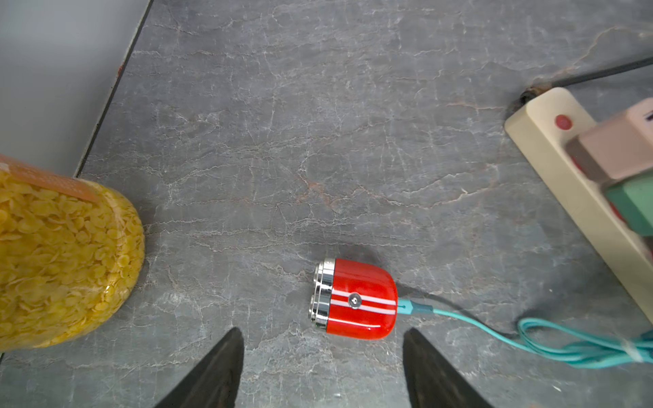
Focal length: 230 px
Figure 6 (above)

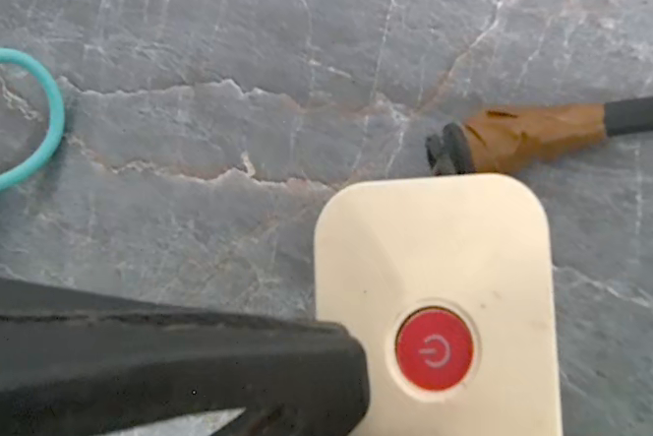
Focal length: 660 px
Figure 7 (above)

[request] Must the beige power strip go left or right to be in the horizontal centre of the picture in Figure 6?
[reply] Left.
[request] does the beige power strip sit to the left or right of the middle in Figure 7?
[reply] Right.
